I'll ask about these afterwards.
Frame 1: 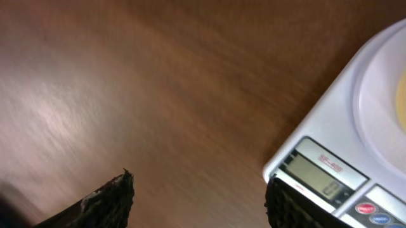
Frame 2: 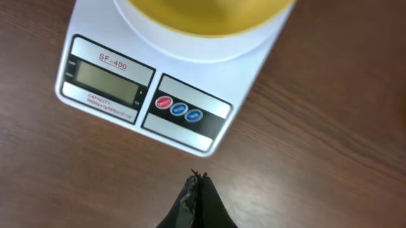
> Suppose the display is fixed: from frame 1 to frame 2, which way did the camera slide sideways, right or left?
Right
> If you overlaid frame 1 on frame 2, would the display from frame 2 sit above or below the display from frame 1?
Above
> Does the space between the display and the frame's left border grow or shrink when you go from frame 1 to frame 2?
Shrink
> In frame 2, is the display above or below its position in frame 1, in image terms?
Above
